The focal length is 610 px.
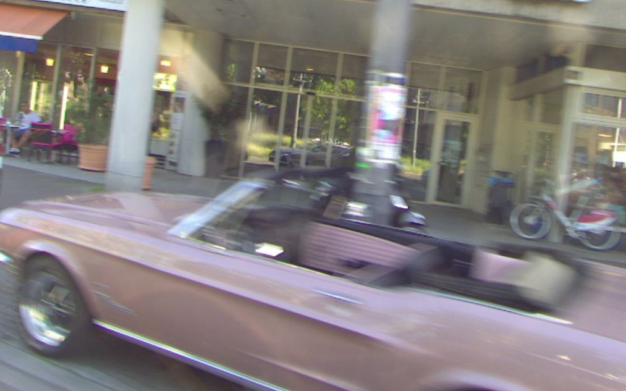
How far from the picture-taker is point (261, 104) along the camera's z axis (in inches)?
929

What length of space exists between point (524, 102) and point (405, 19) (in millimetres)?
8455

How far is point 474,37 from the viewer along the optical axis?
11.2 meters

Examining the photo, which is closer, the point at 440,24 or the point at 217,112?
the point at 440,24

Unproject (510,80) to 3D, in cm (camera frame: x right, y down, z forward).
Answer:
(468, -260, 1415)

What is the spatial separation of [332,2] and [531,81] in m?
4.93

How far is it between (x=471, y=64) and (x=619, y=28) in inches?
216

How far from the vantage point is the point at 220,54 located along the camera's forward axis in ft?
49.2

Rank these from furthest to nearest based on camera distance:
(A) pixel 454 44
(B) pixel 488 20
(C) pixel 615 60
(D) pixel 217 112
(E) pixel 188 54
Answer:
(E) pixel 188 54 → (D) pixel 217 112 → (A) pixel 454 44 → (C) pixel 615 60 → (B) pixel 488 20

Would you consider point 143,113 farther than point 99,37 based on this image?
No

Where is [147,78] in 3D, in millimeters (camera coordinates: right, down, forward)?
(-2781, -1888, 10206)

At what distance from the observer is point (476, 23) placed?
32.8 ft

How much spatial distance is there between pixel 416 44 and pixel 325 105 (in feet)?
37.6

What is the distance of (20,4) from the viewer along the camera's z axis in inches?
569

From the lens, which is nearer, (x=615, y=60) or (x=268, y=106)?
(x=615, y=60)

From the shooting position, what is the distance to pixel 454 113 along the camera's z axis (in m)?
15.3

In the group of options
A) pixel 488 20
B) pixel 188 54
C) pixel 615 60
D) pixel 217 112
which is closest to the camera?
pixel 488 20

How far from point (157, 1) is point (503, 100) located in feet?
27.3

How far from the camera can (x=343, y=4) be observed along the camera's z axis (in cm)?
1000

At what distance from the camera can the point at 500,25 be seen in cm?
1001

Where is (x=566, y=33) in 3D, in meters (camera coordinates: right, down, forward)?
(4.19, -2.58, 9.83)

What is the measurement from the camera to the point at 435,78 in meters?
18.3

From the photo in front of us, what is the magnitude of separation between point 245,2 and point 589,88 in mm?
6272
